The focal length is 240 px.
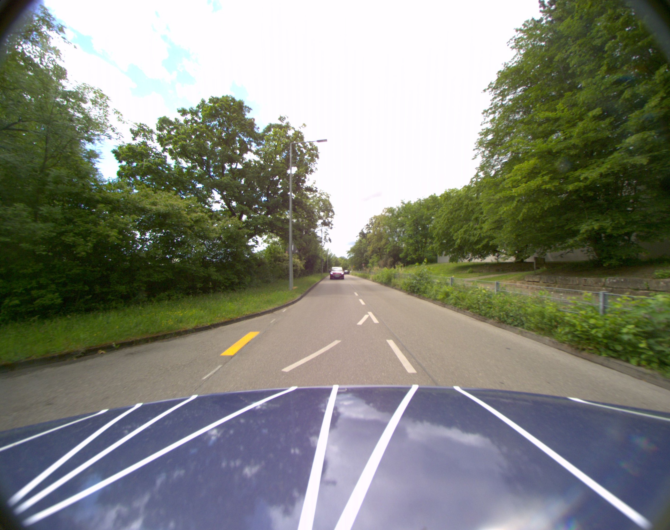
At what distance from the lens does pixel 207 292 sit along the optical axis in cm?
1127

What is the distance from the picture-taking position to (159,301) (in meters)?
8.52

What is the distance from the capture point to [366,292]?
14.7 metres

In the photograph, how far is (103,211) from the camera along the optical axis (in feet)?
22.2

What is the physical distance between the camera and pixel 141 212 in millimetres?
7425

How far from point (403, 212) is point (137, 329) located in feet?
172

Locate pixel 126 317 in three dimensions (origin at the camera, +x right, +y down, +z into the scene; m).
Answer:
(-5.93, 1.40, 6.65)

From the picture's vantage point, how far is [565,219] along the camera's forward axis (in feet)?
35.3

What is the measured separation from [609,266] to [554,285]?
230 cm

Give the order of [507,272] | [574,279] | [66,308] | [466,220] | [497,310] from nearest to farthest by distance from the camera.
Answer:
[497,310] < [66,308] < [574,279] < [507,272] < [466,220]

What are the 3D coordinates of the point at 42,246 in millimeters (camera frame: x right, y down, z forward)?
(-7132, -503, 5712)

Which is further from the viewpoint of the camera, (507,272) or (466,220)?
(466,220)

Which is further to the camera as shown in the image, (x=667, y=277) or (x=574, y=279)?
(x=574, y=279)

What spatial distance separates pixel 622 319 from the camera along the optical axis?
369cm

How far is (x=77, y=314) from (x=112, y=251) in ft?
6.47

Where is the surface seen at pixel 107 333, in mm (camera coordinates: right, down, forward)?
(-5212, 1503, 5368)

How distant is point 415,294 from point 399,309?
2.70 metres

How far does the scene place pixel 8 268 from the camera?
17.6ft

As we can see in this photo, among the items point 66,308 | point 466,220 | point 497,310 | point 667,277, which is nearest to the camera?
point 497,310

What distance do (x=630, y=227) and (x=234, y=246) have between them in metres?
16.5

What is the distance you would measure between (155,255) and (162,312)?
187 centimetres

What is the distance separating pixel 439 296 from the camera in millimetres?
9114

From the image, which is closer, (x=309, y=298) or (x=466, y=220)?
(x=309, y=298)
